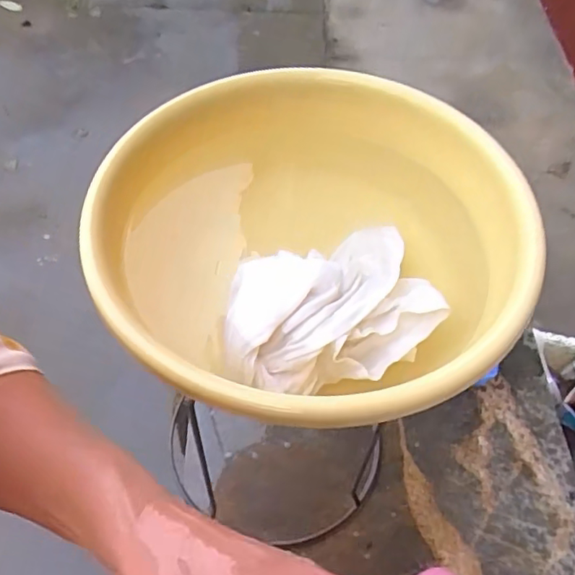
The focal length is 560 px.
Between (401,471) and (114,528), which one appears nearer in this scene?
(114,528)

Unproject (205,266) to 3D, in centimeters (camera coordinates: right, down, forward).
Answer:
(-7.4, -1.9, 50.5)

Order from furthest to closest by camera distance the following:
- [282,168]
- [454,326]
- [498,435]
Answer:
[498,435], [282,168], [454,326]

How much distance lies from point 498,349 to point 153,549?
280 mm

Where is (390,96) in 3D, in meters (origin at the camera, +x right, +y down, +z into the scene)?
(0.102, -0.190, 0.564)

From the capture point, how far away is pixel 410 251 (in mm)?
622

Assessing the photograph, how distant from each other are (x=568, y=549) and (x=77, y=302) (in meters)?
1.306

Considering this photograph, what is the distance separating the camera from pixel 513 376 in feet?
3.353

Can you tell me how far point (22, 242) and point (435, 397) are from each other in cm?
149.5

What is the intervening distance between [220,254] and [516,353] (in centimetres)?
74.9

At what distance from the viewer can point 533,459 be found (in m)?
0.935

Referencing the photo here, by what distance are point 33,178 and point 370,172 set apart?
138.0cm

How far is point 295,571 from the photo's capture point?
228 mm

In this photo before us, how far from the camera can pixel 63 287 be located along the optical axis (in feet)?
5.189

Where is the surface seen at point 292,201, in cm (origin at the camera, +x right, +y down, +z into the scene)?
(0.6, -10.1, 66.0)

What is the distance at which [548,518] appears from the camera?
87.9cm

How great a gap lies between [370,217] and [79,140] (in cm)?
143.7

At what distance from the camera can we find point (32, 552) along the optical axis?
1.256 m

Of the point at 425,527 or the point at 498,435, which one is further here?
the point at 498,435

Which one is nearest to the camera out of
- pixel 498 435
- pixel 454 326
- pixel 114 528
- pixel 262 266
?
pixel 114 528

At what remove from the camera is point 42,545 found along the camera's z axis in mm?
1269

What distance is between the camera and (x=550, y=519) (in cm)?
87.9
